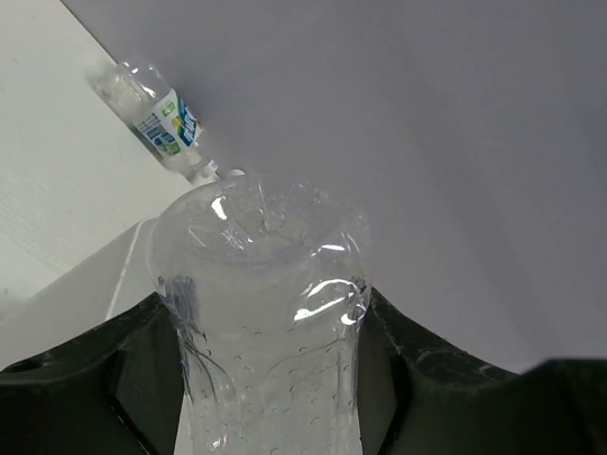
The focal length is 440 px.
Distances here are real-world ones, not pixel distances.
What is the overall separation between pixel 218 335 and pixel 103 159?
0.497m

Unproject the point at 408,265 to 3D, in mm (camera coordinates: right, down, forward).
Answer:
(191, 69, 807)

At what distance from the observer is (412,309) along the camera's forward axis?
0.895m

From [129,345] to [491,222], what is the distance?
700 millimetres

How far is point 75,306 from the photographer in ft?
0.752

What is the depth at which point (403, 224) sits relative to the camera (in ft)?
2.427

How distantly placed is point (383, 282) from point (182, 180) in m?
0.426

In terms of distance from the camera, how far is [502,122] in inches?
23.04

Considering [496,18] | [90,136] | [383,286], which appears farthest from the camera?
[383,286]

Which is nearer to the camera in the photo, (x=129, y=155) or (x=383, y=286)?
(x=129, y=155)

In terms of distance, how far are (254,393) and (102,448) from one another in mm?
73

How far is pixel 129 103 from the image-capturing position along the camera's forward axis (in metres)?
0.591

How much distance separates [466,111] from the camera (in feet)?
1.914

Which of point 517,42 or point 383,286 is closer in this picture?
point 517,42

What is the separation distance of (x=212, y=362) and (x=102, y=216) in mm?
456

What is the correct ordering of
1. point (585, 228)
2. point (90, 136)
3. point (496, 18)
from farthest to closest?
point (585, 228) → point (90, 136) → point (496, 18)

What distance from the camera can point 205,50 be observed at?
0.588m

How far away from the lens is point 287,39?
559 mm

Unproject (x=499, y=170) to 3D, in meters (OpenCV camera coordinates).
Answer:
(0.279, -0.080, 0.636)

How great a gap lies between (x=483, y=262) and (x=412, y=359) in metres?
0.748

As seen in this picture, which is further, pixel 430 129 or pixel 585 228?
pixel 585 228

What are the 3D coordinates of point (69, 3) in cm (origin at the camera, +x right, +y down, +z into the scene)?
(-31.0, -29.6, 57.4)

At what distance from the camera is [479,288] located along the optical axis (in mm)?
814
